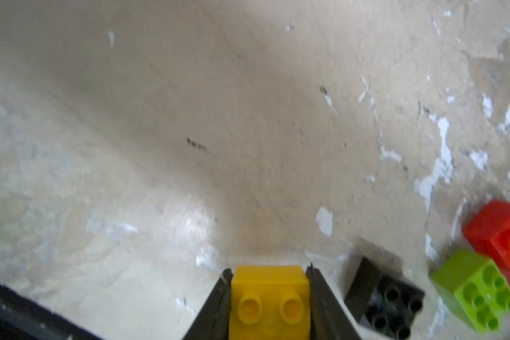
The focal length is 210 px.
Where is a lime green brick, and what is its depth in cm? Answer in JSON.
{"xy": [469, 282], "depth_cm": 12.4}
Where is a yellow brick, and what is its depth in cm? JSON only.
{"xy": [269, 314], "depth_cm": 7.5}
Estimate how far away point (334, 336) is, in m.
0.061
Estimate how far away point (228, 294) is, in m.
0.077
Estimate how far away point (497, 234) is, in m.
0.125
